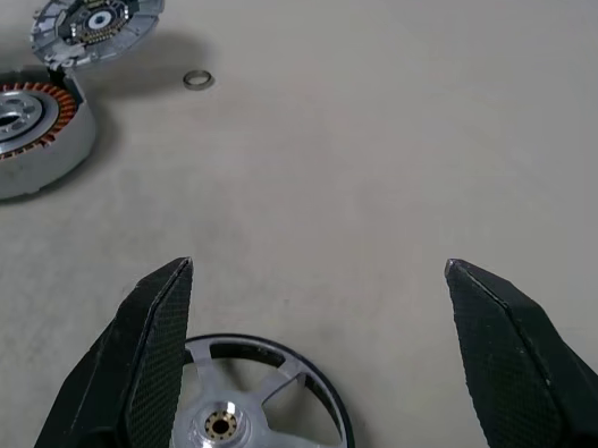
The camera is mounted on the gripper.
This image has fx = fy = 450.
Figure out the depth difference between pixel (165, 335) and the closer pixel (55, 430)
(a) 0.04 m
(b) 0.20 m
(c) 0.10 m
(d) 0.02 m
(d) 0.02 m
Quick sanity check: the rotor at (243, 417) more than 0.3 m out from the camera?
(a) No
(b) Yes
(a) No
How far is the rotor at (243, 417) away from pixel (207, 431)?
0.01 m
please estimate depth for pixel (483, 280)
(a) 0.09 m
(b) 0.14 m
(a) 0.09 m
Which is farther out, pixel (207, 431) or pixel (502, 414)?
(a) pixel (502, 414)
(b) pixel (207, 431)
(b) pixel (207, 431)
What distance is pixel (5, 404) from the camera at?
(a) 0.50 m
(b) 0.28 m
(c) 0.15 m
(c) 0.15 m
